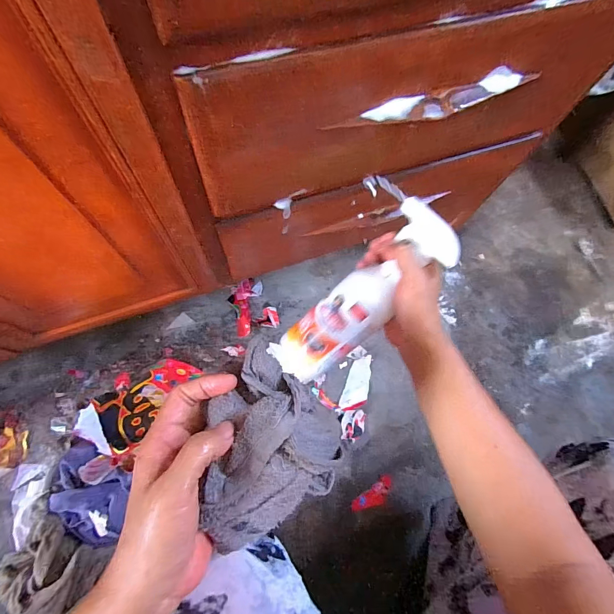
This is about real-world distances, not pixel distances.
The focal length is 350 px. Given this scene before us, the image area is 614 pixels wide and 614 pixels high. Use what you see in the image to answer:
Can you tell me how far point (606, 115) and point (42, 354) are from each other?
4.234 ft

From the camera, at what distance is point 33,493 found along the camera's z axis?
58.5cm

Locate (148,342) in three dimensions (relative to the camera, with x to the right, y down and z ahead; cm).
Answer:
(-31.5, 6.9, 70.0)

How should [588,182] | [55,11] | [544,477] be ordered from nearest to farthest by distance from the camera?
[55,11]
[544,477]
[588,182]

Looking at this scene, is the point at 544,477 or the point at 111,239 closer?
the point at 544,477

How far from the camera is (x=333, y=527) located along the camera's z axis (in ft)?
2.076

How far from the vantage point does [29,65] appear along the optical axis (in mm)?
195

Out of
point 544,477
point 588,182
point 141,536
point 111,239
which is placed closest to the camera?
point 141,536

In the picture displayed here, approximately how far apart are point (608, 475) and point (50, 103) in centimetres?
54.2

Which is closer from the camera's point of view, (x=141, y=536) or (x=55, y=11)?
(x=55, y=11)

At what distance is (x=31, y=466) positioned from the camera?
2.022 feet

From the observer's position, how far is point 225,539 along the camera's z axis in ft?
0.829

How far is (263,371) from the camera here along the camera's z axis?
11.01 inches

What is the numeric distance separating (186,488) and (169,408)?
2.64 inches

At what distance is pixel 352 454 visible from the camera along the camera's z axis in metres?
0.671

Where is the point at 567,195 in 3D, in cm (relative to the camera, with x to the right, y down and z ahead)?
(65.9, -28.3, 89.3)

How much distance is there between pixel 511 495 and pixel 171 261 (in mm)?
433

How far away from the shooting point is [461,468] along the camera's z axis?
34.3 centimetres

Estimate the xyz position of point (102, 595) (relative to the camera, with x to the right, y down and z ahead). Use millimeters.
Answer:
(-126, 177, 217)

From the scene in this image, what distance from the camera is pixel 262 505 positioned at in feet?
0.822

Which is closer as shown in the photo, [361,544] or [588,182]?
[361,544]

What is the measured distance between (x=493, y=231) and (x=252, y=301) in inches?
23.11

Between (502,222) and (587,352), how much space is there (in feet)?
1.116
